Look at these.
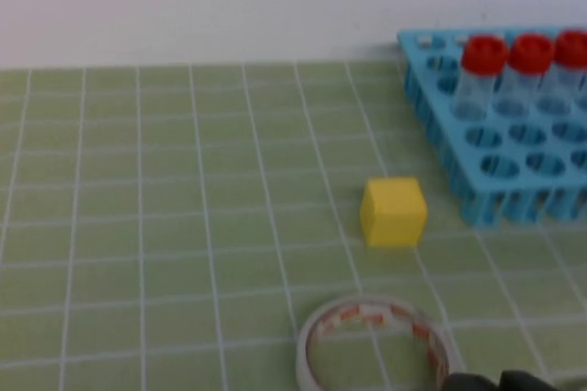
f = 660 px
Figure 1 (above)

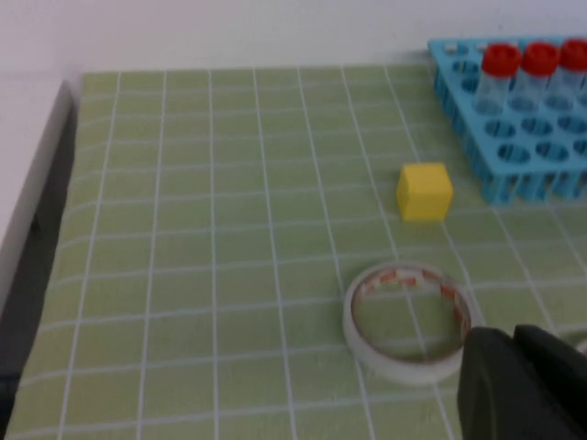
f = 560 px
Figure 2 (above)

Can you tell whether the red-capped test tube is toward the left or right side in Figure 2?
Right.

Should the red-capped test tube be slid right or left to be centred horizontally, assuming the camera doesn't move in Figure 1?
Left.

